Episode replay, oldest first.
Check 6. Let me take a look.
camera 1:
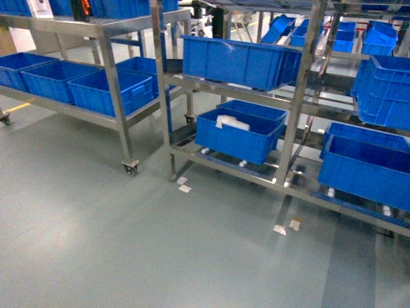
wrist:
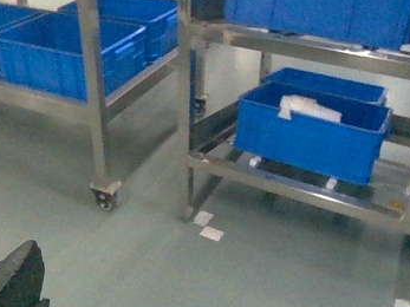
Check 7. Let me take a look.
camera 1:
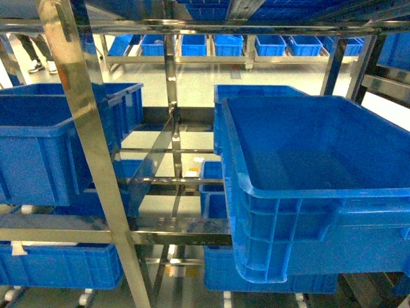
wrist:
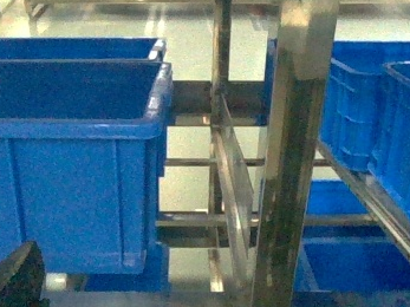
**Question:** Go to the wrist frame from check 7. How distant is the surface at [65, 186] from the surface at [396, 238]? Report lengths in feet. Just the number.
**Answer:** 1.4

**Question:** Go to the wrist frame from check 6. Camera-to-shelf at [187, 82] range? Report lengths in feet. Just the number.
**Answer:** 4.3

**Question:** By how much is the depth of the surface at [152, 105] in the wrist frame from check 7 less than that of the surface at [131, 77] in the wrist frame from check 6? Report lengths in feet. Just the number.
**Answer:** 3.7

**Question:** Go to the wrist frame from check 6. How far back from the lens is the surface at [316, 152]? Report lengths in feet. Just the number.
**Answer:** 4.5

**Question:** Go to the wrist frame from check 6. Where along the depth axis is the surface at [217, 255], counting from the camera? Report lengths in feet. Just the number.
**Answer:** 4.9

